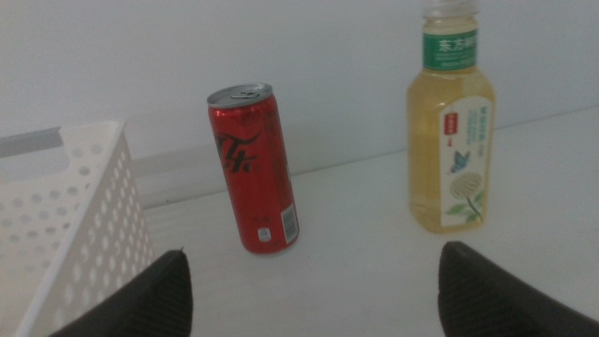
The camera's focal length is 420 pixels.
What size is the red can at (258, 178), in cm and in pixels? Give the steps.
Actual size ≈ 14.9 cm
Opposite edges: (237, 86), (275, 251)
Size in pixels = sqrt((275 - 237)^2 + (251 - 86)^2) = 169 px
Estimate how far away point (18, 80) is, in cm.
41.1
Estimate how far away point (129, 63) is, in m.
0.426
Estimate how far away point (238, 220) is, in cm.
37.5
